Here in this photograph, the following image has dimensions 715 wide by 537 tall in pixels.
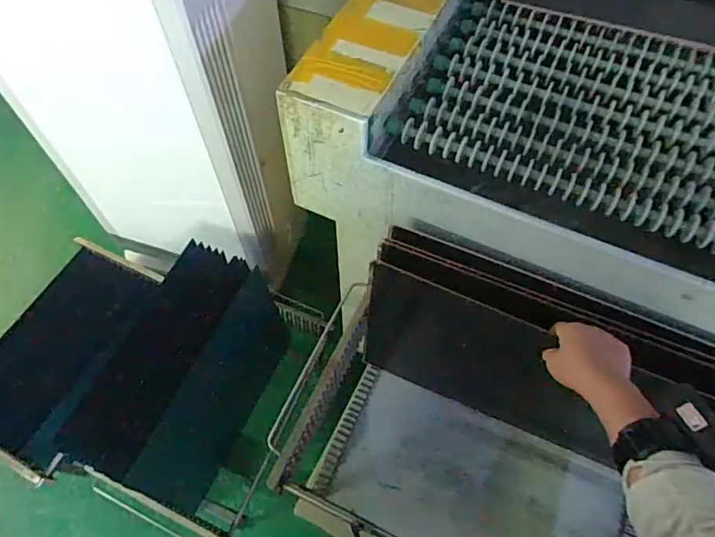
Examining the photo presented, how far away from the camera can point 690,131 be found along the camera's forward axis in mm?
766

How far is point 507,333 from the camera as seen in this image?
3.167 ft

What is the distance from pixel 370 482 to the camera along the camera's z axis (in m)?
0.98

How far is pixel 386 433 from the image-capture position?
3.352ft

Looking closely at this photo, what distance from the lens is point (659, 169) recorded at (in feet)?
2.36

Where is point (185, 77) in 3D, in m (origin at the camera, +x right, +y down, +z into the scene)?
(-0.329, -0.366, 0.963)

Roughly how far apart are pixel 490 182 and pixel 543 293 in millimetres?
178

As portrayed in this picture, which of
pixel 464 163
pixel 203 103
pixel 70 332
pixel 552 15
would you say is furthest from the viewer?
pixel 70 332

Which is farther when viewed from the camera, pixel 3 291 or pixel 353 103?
pixel 3 291

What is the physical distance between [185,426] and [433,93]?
3.589 ft

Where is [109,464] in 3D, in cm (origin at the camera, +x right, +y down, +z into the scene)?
(-67.4, 53.2, 135.9)

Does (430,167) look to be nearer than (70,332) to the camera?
Yes

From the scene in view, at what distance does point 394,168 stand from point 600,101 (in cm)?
35.7

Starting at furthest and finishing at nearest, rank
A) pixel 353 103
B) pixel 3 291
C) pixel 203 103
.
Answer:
pixel 3 291 → pixel 203 103 → pixel 353 103

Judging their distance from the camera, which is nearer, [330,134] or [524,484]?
[330,134]

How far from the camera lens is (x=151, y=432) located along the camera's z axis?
1381mm

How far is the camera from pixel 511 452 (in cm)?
99.9

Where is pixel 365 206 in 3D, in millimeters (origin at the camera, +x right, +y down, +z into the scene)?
(13, -103, 844)

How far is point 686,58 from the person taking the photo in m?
0.84

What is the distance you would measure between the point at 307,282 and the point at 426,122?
1120 mm

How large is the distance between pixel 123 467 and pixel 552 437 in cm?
109.1

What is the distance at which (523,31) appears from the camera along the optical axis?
89.7cm

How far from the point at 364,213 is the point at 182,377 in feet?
2.71
